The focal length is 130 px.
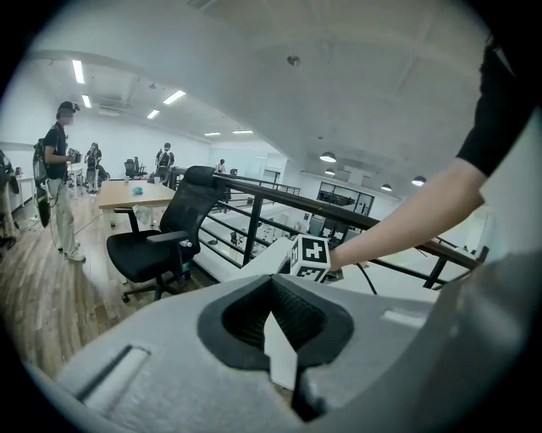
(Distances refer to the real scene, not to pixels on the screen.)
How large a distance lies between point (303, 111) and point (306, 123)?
65.3 centimetres

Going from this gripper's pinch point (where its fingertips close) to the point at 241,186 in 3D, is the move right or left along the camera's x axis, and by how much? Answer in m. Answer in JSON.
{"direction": "left", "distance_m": 0.235}

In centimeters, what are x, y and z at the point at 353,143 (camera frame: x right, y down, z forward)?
(308.4, -271.2, 395.9)

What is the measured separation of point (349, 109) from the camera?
2452 millimetres

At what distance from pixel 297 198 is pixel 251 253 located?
0.614m

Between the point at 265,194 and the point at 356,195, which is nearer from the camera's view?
the point at 265,194

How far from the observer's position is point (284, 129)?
3.361 m

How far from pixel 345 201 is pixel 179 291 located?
7.960 m

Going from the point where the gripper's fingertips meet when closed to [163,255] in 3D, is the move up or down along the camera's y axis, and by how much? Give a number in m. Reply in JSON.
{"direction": "down", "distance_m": 0.189}

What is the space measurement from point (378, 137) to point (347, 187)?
368.4 cm

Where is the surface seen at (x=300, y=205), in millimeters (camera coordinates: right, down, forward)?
(180, -58, 792)

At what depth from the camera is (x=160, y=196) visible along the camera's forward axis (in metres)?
0.993

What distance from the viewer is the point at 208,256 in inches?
56.31

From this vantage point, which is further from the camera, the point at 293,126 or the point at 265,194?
the point at 293,126

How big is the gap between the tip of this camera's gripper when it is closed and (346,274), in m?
0.585

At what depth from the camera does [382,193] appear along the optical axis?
5.897 m

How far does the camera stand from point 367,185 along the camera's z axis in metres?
6.137

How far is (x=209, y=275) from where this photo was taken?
3.918 ft

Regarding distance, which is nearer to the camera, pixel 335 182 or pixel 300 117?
pixel 300 117

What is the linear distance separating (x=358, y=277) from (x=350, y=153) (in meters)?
6.031

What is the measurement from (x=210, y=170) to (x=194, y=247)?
629mm

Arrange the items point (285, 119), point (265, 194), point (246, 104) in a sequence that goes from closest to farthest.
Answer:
point (265, 194)
point (246, 104)
point (285, 119)

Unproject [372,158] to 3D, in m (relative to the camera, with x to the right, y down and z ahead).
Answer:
(4.418, -2.494, 4.495)

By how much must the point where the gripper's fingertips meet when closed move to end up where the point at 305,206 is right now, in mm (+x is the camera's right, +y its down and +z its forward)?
(202, -106, 668)

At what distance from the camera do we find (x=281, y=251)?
595mm

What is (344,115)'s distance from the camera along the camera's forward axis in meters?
2.735

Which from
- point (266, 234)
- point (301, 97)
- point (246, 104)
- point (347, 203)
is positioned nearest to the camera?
point (246, 104)
